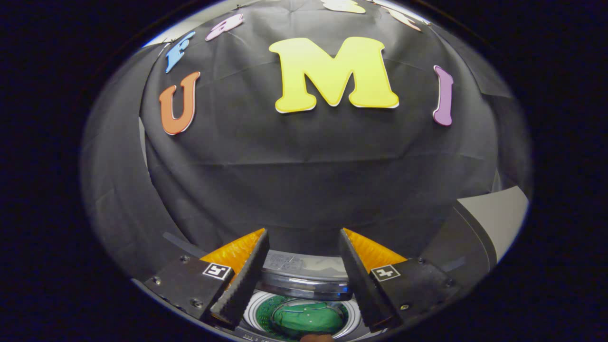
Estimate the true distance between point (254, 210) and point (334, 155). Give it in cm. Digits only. 40.2
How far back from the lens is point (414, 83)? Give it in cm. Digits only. 30.3
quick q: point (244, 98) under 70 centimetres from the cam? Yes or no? yes
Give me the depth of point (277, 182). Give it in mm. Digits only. 511
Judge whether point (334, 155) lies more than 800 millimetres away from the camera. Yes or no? no
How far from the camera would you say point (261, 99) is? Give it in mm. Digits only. 404
